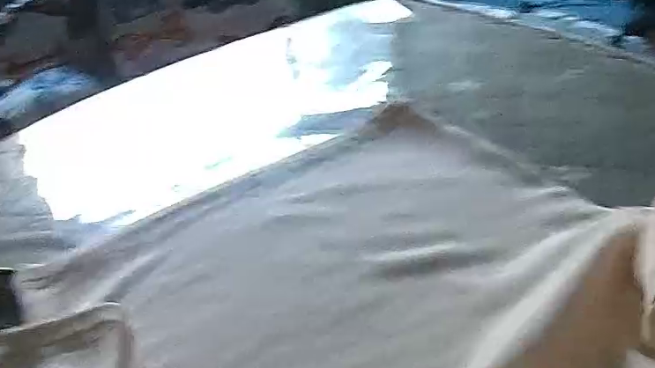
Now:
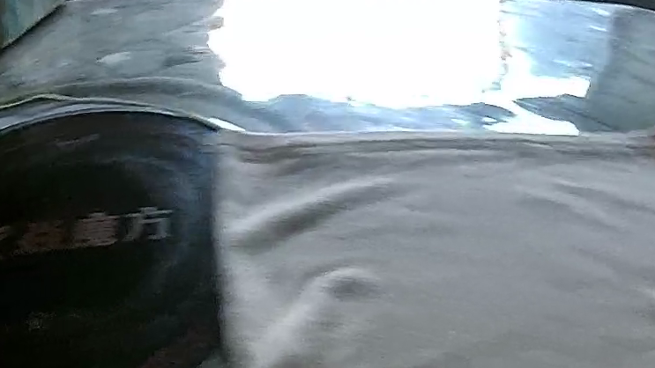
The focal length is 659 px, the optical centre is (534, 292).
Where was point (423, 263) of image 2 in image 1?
[189, 311]
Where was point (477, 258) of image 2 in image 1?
[229, 289]
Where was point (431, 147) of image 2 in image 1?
[182, 213]
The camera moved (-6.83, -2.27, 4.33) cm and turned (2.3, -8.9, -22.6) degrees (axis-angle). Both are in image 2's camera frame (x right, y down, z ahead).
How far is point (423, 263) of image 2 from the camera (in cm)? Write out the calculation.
Match in image 1: (189, 311)
Lens distortion: too large to triangulate
Depth: about 26.0 cm
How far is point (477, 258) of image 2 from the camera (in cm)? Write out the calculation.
Match in image 1: (229, 289)
Lens distortion: too large to triangulate
Depth: about 27.0 cm
